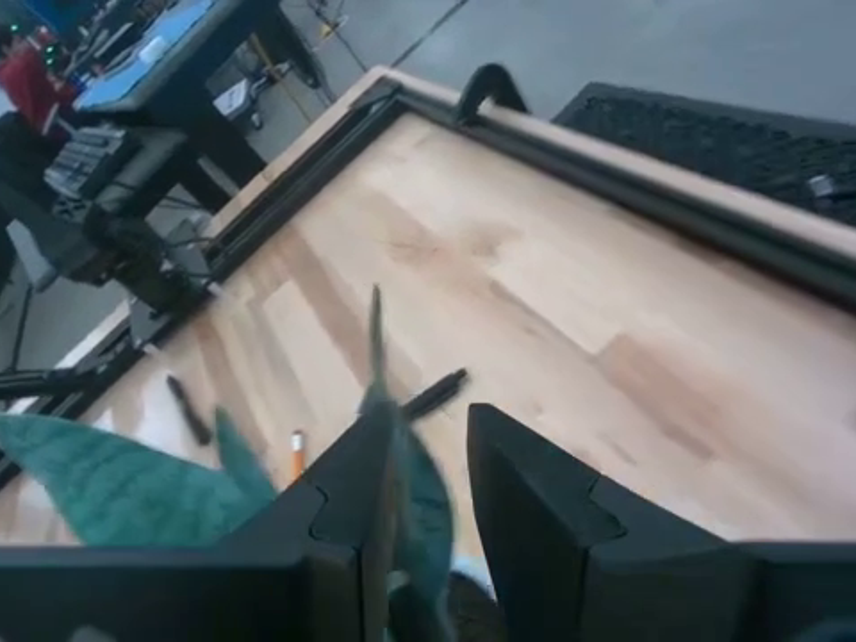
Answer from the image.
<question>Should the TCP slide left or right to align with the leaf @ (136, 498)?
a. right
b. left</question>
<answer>b</answer>
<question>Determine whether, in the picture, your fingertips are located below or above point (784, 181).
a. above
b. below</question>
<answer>b</answer>
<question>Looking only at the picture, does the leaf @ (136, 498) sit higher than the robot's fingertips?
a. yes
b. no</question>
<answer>b</answer>
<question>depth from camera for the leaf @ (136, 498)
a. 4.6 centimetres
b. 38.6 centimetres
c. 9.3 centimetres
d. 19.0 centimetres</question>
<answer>d</answer>
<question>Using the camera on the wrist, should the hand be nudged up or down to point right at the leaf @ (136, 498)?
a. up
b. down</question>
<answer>b</answer>
